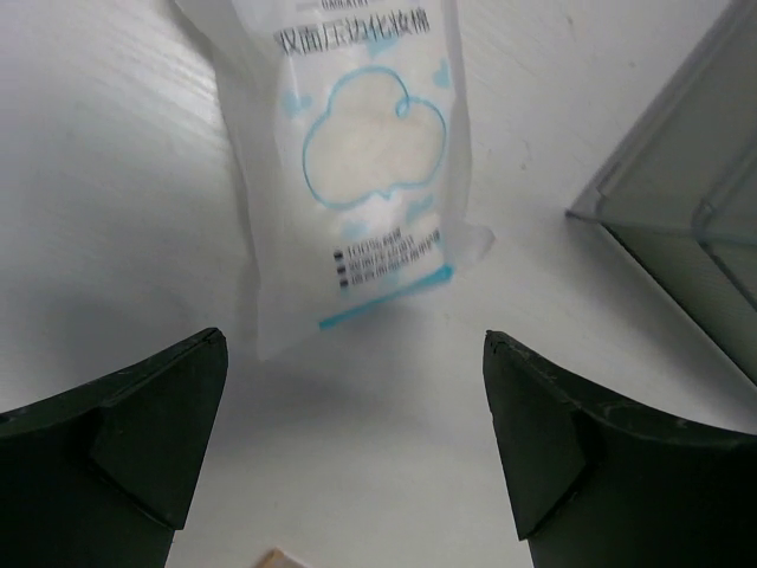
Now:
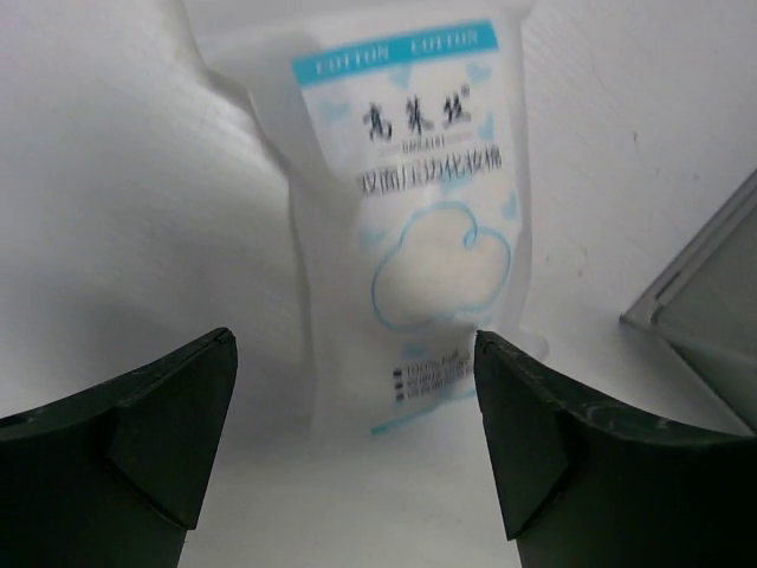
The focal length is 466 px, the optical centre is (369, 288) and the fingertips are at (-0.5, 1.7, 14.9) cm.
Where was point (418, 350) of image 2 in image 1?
[357, 230]
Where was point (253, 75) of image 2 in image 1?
out of view
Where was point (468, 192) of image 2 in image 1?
[397, 56]
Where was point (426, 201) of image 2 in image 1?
[352, 65]
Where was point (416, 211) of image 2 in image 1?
[342, 75]
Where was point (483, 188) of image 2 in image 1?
[411, 53]
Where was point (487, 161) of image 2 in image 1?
[414, 23]
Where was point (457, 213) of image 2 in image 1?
[386, 79]
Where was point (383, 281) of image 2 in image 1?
[314, 153]
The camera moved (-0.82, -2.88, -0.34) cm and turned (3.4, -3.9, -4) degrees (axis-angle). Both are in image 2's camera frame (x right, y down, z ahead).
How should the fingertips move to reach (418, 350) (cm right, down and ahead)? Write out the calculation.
Same point in image 1: (357, 230)
Lens distortion: small
Corrected for the turn = (357, 230) rotated by (-3.4, 3.9, 4) degrees = (392, 258)
Shift in y = 258 - 350 = -92 px
Pixels from centre = 258 - 288 = -30 px
Depth = (focal length * move down - pixels from centre * move ahead) / shift = (466 * (-2.88) - (-30) * (-0.34)) / (-92) = (-1342.08 - 10.2) / (-92) = -1352.28 / (-92) = 14.7 cm
Right of the camera = (x - centre x) * depth / focal length = (418 - 369) * 14.7 / 466 = 1.5 cm
Down from the camera = (y - centre y) * depth / focal length = (350 - 288) * 14.7 / 466 = 2.0 cm
From the fingertips = (right, down, depth) - fingertips = (1.5, 2.0, 14.7) - (-0.5, 1.7, 14.9) = (2.0, 0.3, -0.2) cm
Between the fingers? maybe
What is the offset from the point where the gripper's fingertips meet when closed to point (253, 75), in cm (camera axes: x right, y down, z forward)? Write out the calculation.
Same point in image 1: out of view, so can't triangulate
Depth by eye ~ 14.8 cm
Right of the camera = (x - centre x) * depth / focal length = (253 - 369) * 14.8 / 466 = -3.7 cm
Down from the camera = (y - centre y) * depth / focal length = (75 - 288) * 14.8 / 466 = -6.8 cm
From the fingertips = (right, down, depth) - fingertips = (-3.7, -6.8, 14.8) - (-0.5, 1.7, 14.9) = (-3.2, -8.5, -0.1) cm
Between the fingers? no
